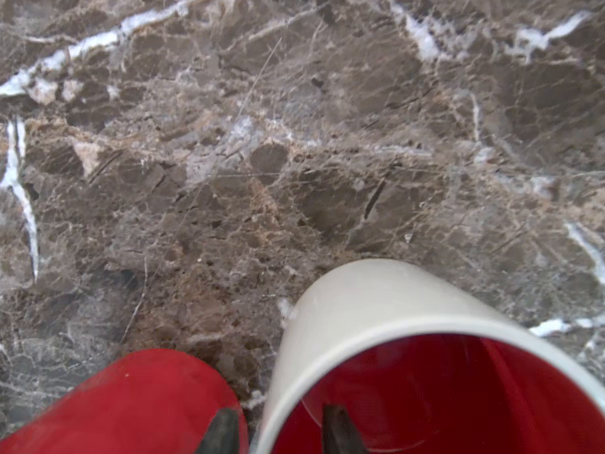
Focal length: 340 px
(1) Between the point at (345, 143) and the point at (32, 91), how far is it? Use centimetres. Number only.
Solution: 14.6
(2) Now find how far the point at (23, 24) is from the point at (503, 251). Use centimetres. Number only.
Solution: 23.4
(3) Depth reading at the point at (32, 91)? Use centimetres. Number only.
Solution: 14.9
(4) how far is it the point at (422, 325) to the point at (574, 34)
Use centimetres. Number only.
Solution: 14.2
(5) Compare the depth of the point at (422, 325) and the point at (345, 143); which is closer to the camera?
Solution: point at (422, 325)
